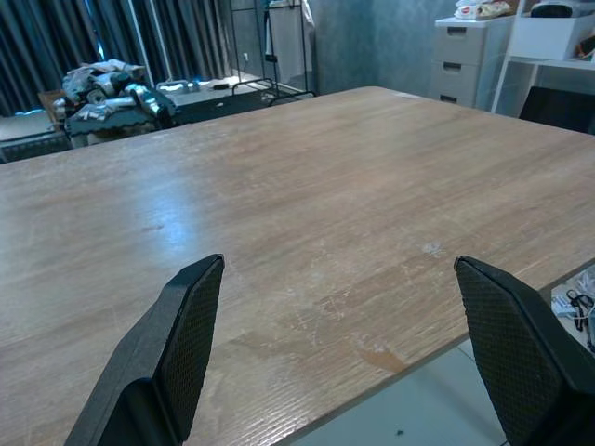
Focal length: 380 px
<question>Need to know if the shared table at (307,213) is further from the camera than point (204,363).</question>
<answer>Yes</answer>
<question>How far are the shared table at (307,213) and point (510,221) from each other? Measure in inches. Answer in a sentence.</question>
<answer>The distance is about 7.8 in.</answer>
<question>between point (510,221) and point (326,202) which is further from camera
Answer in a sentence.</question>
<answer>I think point (326,202).</answer>
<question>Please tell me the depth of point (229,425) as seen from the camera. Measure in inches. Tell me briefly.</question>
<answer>Somewhere near 7.9 in.</answer>
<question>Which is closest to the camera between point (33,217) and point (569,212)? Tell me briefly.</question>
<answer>Point (569,212), I think.</answer>
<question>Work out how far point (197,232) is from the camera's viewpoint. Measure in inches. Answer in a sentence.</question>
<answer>It's about 15.1 in away.</answer>
